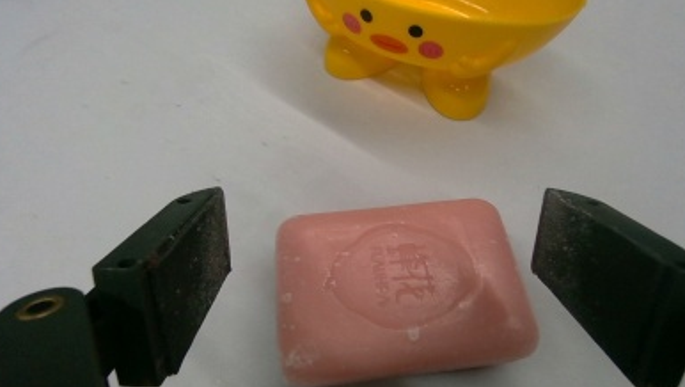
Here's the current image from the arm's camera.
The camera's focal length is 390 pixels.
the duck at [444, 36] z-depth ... 14 centimetres
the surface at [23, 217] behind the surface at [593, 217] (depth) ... 8 centimetres
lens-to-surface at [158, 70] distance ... 21 centimetres
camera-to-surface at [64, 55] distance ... 21 centimetres
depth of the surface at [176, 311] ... 7 centimetres
